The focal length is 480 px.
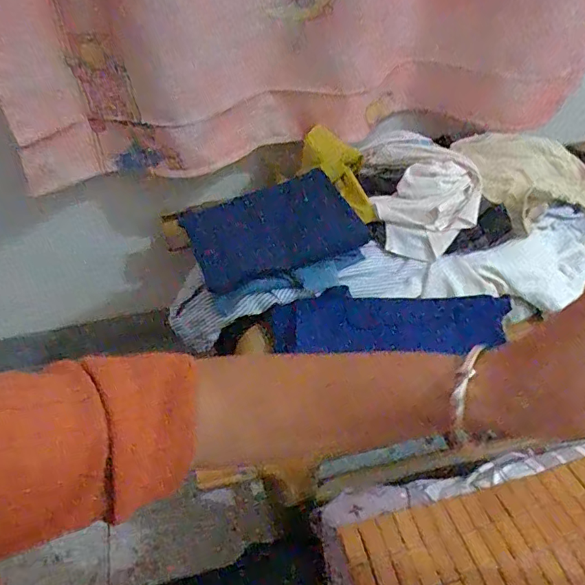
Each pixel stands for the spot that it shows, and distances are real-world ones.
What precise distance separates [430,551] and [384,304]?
0.354 m

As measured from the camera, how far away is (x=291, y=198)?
0.681 metres

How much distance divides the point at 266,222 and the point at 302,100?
449mm

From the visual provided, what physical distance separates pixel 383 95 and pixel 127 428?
0.935m

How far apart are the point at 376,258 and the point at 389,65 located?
0.532 metres

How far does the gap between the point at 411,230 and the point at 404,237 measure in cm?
1.6

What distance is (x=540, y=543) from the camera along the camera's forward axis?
526 millimetres

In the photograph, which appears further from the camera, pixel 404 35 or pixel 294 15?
pixel 404 35

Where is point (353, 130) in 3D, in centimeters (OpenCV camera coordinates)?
(13.2, -35.0, 104.3)

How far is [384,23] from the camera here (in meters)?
0.973

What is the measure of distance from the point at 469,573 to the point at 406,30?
984 mm

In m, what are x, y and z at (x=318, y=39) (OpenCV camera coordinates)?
(0.049, -0.470, 0.896)

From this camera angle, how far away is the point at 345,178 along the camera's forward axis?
868 mm

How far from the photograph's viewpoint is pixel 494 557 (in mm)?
516

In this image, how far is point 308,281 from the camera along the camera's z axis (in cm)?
72.1

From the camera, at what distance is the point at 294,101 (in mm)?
986

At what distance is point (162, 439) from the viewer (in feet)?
0.930

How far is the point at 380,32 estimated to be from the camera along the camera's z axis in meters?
0.979

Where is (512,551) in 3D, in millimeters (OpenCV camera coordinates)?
(237, 279, 521)

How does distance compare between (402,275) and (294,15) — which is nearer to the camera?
(402,275)

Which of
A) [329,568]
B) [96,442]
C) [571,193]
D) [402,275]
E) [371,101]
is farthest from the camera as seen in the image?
[371,101]

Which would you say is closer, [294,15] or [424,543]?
[424,543]

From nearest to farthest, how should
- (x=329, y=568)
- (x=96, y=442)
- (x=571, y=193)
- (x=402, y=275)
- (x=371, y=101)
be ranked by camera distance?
(x=96, y=442) → (x=329, y=568) → (x=402, y=275) → (x=571, y=193) → (x=371, y=101)
